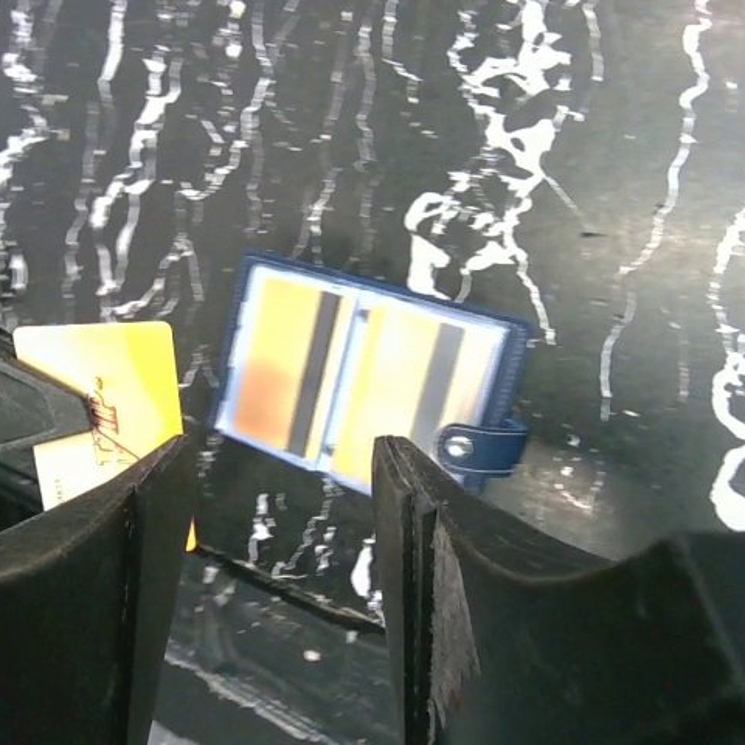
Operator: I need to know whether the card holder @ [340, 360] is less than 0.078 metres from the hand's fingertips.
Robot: no
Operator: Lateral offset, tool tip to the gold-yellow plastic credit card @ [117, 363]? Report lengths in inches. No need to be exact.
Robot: 2 inches left
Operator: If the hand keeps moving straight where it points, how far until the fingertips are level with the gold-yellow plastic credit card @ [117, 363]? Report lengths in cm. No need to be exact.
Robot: 5 centimetres
